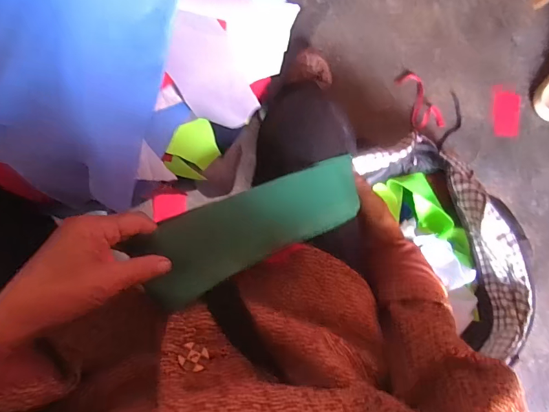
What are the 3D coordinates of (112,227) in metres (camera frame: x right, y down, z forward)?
(-0.122, 0.017, 0.313)

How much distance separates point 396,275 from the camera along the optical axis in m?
0.426

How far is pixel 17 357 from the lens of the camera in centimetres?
28.5

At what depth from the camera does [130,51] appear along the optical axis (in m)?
0.302

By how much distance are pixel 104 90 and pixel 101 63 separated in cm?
1.8

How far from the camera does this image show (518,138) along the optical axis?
0.892m

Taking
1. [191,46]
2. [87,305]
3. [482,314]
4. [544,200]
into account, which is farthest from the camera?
[544,200]

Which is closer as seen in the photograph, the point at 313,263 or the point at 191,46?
the point at 191,46

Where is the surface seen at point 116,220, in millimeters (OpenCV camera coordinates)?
(-121, 12, 317)

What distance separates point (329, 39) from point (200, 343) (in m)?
0.748

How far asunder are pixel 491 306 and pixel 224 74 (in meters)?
0.647

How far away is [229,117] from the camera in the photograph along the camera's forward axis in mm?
379

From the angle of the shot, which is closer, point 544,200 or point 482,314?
point 482,314

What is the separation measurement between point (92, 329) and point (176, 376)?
12.0 cm

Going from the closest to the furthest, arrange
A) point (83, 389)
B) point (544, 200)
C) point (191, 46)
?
1. point (191, 46)
2. point (83, 389)
3. point (544, 200)

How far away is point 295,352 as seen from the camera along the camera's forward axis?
32.7 cm

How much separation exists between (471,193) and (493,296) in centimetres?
20.8

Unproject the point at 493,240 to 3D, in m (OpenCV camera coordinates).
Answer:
(0.381, 0.061, 0.666)

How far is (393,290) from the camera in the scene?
418 millimetres

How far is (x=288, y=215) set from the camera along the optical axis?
0.390 m

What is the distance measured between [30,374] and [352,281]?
28.0cm

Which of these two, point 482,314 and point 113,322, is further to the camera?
point 482,314

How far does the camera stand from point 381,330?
16.17 inches
